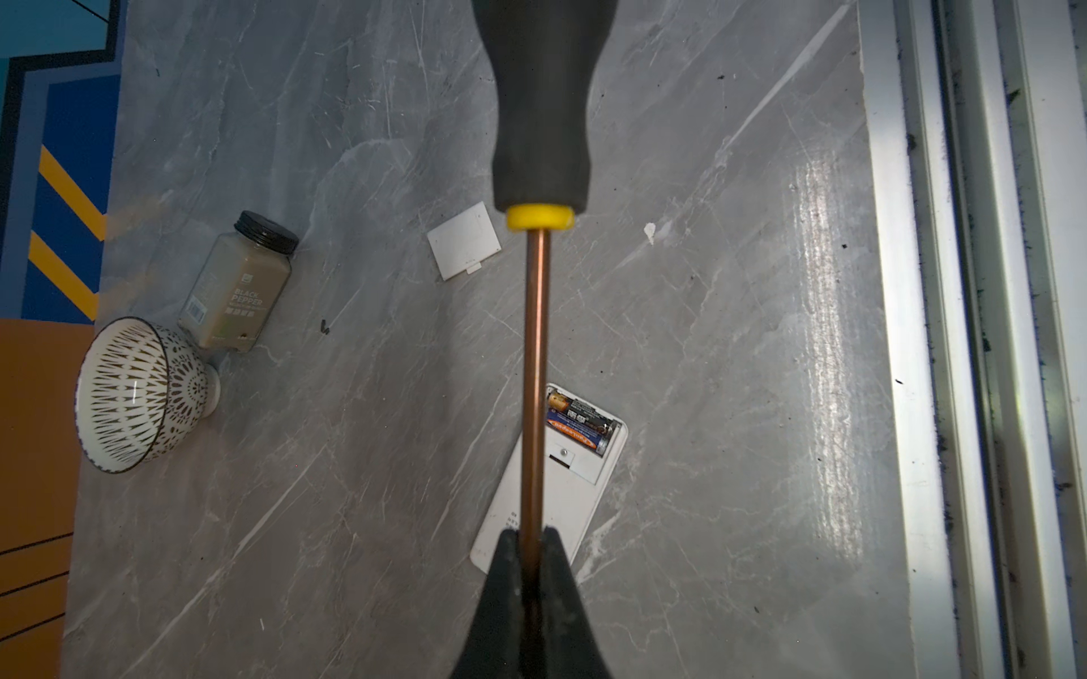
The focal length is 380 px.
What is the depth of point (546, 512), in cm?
23.9
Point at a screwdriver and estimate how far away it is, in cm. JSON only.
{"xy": [539, 117], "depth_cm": 6.6}
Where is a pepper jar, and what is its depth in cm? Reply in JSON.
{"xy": [235, 282], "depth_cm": 29.8}
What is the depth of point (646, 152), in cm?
25.4
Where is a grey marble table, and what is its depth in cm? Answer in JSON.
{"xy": [735, 352], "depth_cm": 22.8}
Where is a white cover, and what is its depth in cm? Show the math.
Position in the image: (465, 241)
Opposite edges: (433, 253), (494, 230)
Apparent size = sqrt((494 - 433)**2 + (253 - 230)**2) = 65 px
Physical size ~ 5.0 cm
Distance from the camera = focal length * physical size / apparent size = 380 * 5.0 / 65 = 29.2 cm
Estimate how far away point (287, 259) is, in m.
0.33
